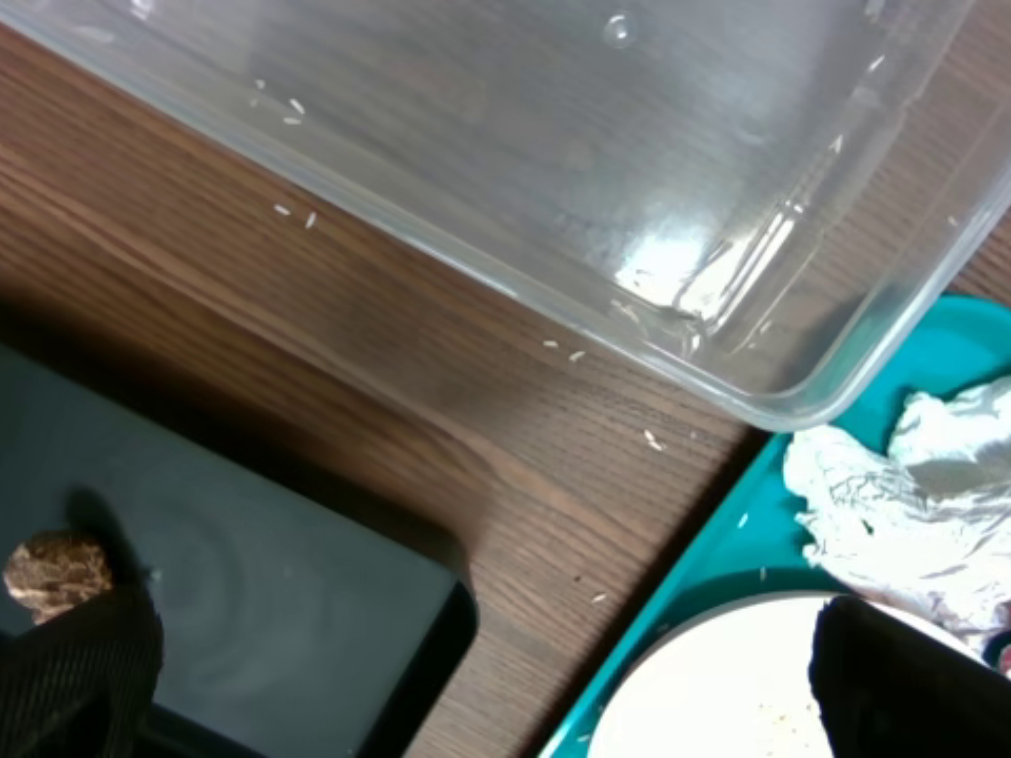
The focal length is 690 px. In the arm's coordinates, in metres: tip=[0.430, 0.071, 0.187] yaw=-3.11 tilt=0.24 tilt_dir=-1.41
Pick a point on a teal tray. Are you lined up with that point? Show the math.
Teal tray: at (976, 340)
Going straight down, the gripper lands at: (501, 363)
Error right in the image: about 0.186 m
Error up in the image: about 0.014 m
Image right, in the arm's axes = (cos(yaw), sin(yaw)) = (cos(-3.11), sin(-3.11)) = (-1.000, -0.032)
Image up, in the arm's axes = (-sin(yaw), cos(yaw)) = (0.032, -1.000)
Move = error right * image right + error up * image up = 0.186 * (-1.000, -0.032) + 0.014 * (0.032, -1.000) = (-0.186, -0.020) m
Target = tip + move = (0.430, 0.071) + (-0.186, -0.020) = (0.244, 0.051) m
Length of the move = sqrt((-0.186)^2 + (-0.020)^2) = 0.187 m
Lined up (within 0.02 m)? 0.187 >= 0.02, so no
